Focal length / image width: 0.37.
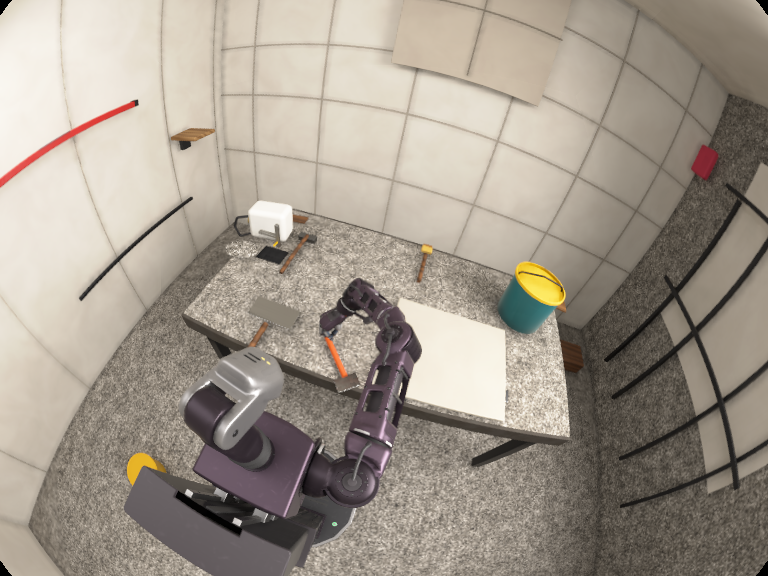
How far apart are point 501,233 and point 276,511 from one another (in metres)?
2.099

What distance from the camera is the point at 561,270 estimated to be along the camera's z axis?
6.610 feet

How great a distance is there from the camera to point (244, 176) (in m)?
2.197

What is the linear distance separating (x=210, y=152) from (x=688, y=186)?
3811 mm

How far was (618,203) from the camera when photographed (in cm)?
148.6

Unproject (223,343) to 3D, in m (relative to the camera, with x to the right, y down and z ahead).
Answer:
(-0.611, 0.211, 0.948)

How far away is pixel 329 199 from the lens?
2.173 m

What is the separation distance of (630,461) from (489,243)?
6.454 feet

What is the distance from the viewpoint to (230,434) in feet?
0.713

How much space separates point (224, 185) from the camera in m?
2.235

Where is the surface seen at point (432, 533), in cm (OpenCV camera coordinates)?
(26.0, 131.7, 110.6)

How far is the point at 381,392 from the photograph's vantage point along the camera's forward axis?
51.4 cm

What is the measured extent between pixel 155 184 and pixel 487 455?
2.717m

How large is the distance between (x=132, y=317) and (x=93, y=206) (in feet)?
2.998

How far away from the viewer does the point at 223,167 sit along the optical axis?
212.0cm

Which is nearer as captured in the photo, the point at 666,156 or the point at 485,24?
the point at 485,24

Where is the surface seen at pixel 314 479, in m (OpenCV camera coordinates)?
(-0.112, 0.308, 0.375)

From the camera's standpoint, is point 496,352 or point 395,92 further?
point 395,92

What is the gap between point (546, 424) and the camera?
86.1 cm

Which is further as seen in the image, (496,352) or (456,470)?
(456,470)

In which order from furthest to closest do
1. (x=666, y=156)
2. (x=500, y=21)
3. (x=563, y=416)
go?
(x=666, y=156), (x=500, y=21), (x=563, y=416)

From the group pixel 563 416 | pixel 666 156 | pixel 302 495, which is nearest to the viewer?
pixel 302 495

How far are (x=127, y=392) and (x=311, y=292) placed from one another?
156.8cm
